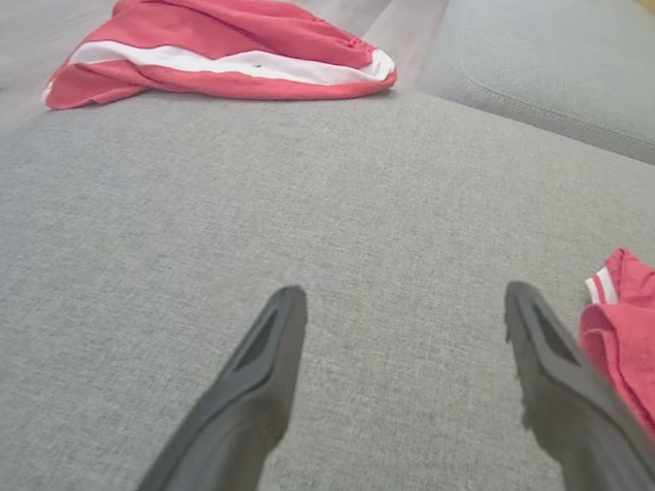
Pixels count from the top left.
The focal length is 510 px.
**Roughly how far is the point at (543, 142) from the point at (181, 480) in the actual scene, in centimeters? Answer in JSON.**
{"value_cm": 41}

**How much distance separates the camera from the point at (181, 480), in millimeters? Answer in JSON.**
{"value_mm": 64}

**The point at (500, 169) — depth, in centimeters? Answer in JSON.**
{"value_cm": 34}

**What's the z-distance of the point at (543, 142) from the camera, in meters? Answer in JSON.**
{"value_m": 0.40}

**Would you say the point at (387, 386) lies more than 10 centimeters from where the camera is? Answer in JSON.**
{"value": true}

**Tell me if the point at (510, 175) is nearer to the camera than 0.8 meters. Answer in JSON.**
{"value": true}

